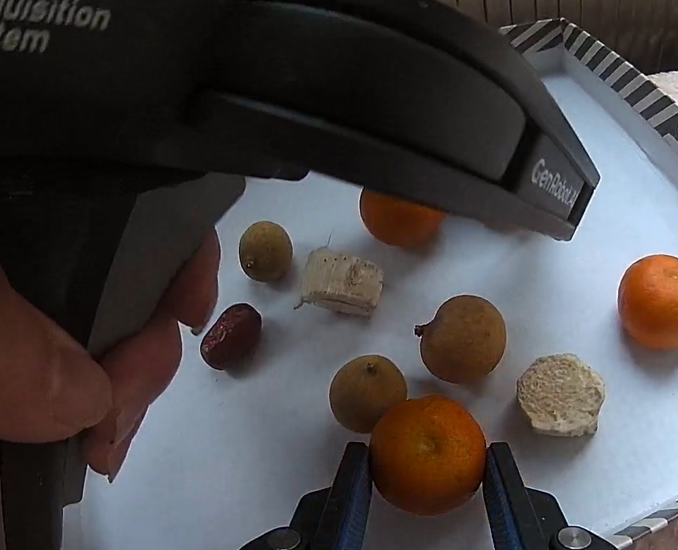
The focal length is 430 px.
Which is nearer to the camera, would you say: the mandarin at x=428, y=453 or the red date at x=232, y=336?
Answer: the mandarin
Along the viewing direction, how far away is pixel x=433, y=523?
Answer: 11.6 cm
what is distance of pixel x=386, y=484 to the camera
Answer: 10.6 cm
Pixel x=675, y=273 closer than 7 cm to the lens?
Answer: no
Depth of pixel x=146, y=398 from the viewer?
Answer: 7.8 cm
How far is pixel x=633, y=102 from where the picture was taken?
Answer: 15.9 cm
